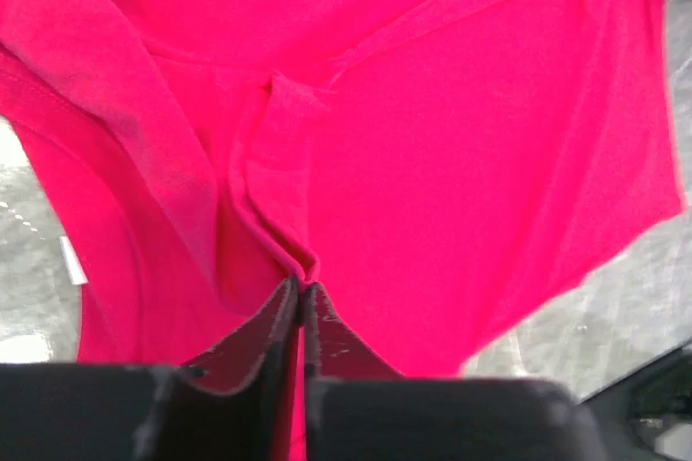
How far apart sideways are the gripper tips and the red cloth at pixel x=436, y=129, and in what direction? Best guess: 8.7 cm right.
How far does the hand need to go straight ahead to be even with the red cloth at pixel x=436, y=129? It's 18.7 cm.
